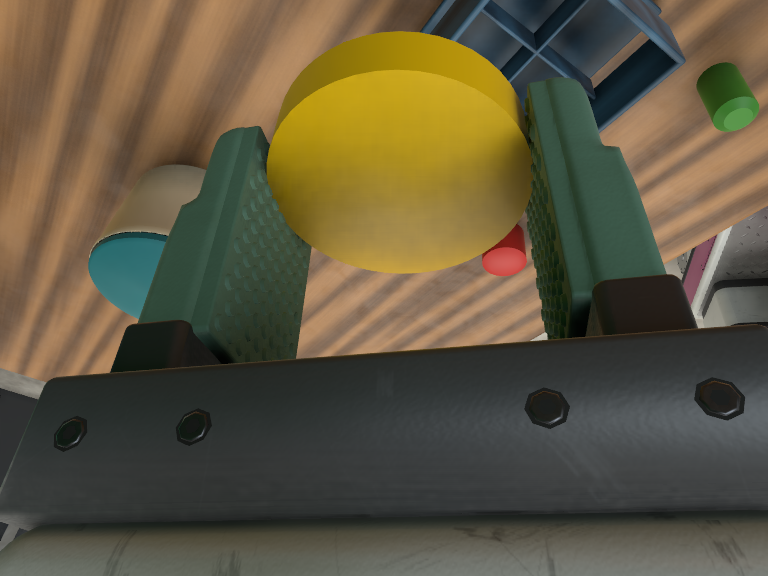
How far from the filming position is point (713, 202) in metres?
0.570

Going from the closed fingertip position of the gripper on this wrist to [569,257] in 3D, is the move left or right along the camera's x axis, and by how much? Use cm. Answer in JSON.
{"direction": "right", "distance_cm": 2.3}

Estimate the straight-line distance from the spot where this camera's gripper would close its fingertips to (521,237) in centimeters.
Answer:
50.3

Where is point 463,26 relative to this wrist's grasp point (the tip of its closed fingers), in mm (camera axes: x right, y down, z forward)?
(49, -148, 241)

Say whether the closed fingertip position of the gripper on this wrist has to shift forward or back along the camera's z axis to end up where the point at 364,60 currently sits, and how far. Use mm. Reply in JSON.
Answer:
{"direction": "back", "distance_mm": 30}

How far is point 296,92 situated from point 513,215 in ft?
0.172

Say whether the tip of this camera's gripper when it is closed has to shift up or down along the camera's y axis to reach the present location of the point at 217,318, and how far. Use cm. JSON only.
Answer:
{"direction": "down", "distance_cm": 3.2}

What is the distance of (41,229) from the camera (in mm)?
692

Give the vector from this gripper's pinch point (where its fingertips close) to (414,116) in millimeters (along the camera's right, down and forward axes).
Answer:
(1, -4, -28)

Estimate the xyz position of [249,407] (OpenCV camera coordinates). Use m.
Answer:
(-0.017, 0.015, 0.070)

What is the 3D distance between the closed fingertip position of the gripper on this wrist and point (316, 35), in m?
0.391

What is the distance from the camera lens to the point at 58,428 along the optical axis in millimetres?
74

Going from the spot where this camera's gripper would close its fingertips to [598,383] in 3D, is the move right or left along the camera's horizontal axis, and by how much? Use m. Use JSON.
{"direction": "right", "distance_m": 0.020}

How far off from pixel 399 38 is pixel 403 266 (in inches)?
2.10

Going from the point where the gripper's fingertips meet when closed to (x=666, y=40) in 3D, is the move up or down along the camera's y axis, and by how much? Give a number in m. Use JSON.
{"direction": "up", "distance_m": 0.139}

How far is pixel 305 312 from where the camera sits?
2.578 ft

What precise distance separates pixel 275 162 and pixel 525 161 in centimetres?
5.0

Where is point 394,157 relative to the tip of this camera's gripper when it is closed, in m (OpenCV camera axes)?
(-0.003, 0.002, -0.023)

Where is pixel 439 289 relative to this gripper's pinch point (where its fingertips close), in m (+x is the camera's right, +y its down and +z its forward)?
(0.068, 0.029, 0.591)

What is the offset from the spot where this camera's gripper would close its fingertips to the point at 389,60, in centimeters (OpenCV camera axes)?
(-0.4, -1.3, -3.1)
